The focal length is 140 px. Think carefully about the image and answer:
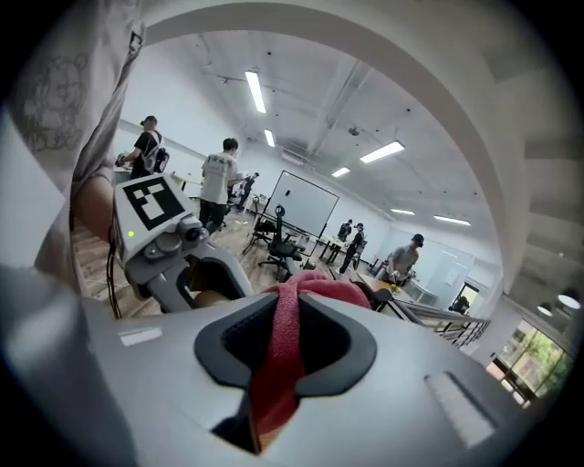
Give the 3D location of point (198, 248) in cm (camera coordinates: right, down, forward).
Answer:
(-11.7, 2.6, 15.4)

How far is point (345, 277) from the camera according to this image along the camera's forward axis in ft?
12.019

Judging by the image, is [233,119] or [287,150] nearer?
[233,119]

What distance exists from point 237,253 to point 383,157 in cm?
452.3

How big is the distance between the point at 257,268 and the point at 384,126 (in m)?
4.011

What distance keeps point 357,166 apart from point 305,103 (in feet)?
9.937

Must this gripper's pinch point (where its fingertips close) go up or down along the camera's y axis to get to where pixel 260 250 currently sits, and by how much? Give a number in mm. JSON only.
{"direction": "down", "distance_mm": 456}

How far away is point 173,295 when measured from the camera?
3.95 inches

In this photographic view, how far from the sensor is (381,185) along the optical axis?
197.83 inches

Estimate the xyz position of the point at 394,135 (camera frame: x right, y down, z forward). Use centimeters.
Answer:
(234.9, -210.7, 232.0)

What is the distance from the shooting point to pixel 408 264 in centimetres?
187.2

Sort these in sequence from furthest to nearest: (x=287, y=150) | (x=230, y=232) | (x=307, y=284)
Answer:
(x=287, y=150) > (x=230, y=232) > (x=307, y=284)

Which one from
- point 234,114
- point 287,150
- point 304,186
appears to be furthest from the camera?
point 287,150

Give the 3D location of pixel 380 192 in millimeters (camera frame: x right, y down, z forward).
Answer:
(3989, -1570, 5369)

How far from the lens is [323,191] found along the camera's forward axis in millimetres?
2603

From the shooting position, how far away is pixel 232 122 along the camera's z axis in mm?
3909

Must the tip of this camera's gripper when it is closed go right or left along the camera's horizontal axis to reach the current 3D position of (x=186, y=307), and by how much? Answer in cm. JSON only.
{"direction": "left", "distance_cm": 9.3}

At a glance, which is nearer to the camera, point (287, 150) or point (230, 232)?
point (230, 232)

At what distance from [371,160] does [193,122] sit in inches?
174.26

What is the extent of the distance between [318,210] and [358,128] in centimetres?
176.7

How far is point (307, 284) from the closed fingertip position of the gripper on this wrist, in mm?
23

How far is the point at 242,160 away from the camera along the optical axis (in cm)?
553.0

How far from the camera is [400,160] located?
9.706 ft

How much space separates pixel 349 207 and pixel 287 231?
3.858 m

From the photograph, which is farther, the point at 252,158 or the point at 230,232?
the point at 252,158

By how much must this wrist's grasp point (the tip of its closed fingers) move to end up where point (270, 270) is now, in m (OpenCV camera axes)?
(-0.372, 0.729, 2.360)

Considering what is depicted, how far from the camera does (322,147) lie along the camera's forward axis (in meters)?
4.462
